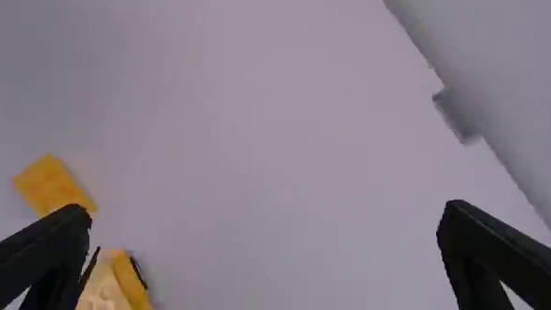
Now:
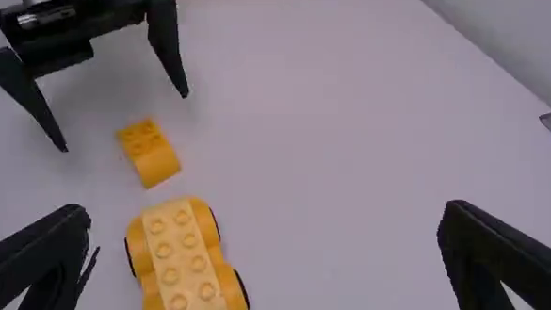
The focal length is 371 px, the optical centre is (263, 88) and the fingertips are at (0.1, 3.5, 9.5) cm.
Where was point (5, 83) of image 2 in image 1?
out of view
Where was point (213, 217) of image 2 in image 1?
[134, 268]
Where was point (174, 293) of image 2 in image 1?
out of view
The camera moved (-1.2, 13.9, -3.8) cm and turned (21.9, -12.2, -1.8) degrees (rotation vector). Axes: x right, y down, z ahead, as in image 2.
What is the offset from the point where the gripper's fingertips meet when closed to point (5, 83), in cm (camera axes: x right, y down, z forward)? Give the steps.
In image 1: out of view, so can't triangulate
Estimated depth ≈ 23.9 cm
Right of the camera ≈ -16.9 cm
Down from the camera ≈ -0.3 cm
Offset = (right, down, depth) - fingertips = (-16.9, -0.3, 23.9) - (0.1, 3.5, 9.5) = (-17.0, -3.8, 14.4) cm
Between the fingers? no
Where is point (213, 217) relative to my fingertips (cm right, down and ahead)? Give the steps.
In image 1: (134, 268)
Lens distortion: small
Without the rotation = (134, 268) rotated by (-21.9, 12.2, 1.8) degrees = (183, 471)
Parallax in y = 471 - 217 = 254 px
Pixels from centre = 471 - 88 = 383 px
Depth = (focal length × move down - pixels from centre × move ahead) / parallax = (371 × 13.9 - 383 × (-3.8)) / 254 = (5156.9 - (-1455.4)) / 254 = 6612.3 / 254 = 26.0 cm
Right of the camera = (x - centre x) × depth / focal length = (213 - 263) × 26.0 / 371 = -3.5 cm
Down from the camera = (y - centre y) × depth / focal length = (217 - 88) × 26.0 / 371 = 9.0 cm
Offset = (right, down, depth) - fingertips = (-3.5, 9.0, 26.0) - (0.1, 3.5, 9.5) = (-3.6, 5.5, 16.5) cm
Between the fingers? no
